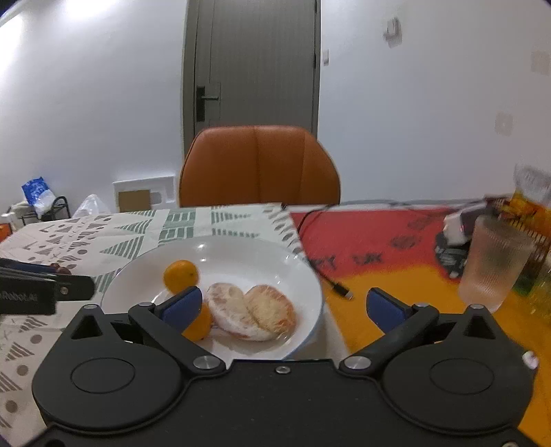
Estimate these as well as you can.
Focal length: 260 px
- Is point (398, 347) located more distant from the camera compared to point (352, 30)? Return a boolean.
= false
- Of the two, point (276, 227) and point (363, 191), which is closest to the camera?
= point (276, 227)
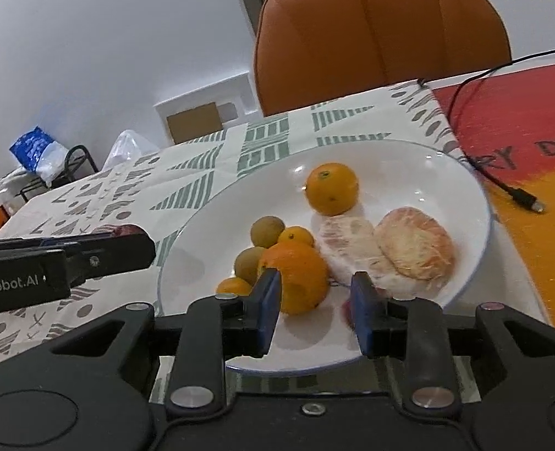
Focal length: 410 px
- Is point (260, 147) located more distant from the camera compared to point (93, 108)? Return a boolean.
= false
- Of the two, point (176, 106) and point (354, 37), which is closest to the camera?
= point (354, 37)
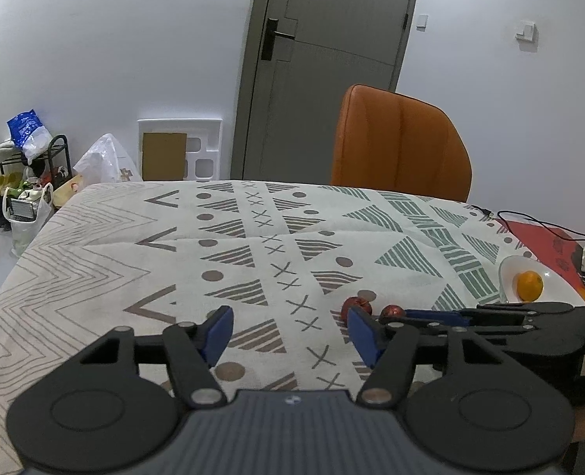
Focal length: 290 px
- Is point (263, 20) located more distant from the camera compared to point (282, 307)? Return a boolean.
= true
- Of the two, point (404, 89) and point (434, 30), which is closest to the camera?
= point (434, 30)
